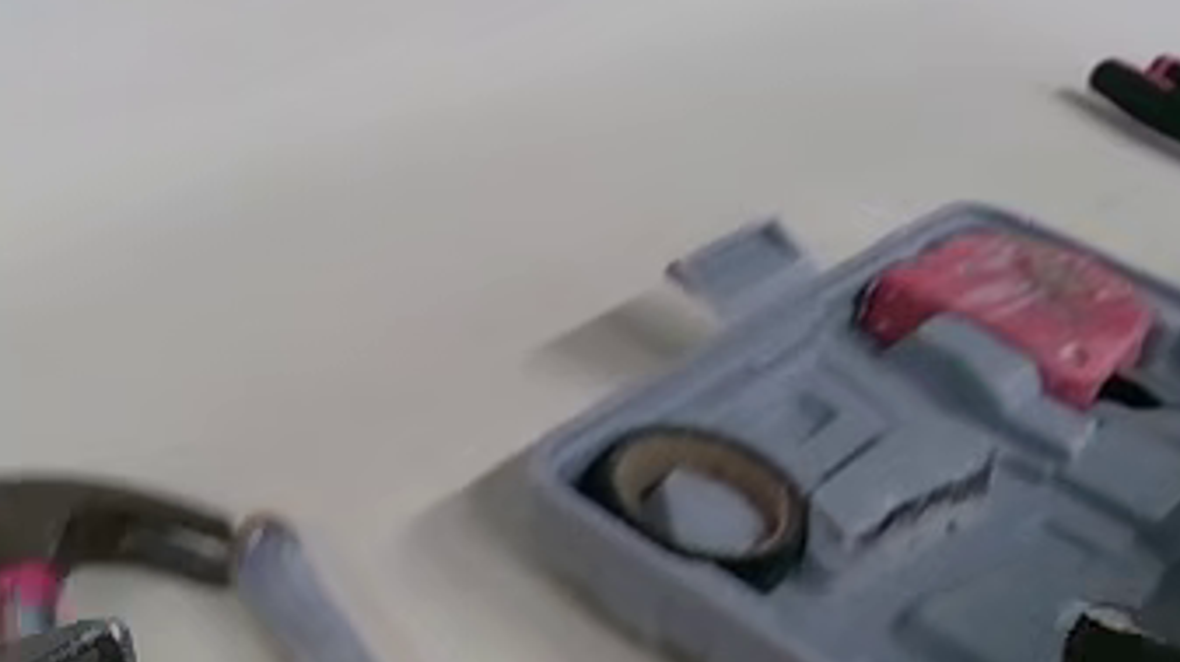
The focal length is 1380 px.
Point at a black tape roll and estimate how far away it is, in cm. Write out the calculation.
Location: (646, 460)
Edges: (608, 449), (803, 546)
Apparent size = sqrt((803 - 608)**2 + (546 - 449)**2) = 218 px
Actual size ~ 4.2 cm
Depth = focal length * actual size / apparent size = 1380 * 4.2 / 218 = 26.6 cm
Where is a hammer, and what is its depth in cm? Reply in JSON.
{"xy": [5, 537], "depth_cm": 23.9}
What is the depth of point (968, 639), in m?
0.247
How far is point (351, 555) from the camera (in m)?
0.257
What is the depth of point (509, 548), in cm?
26.4
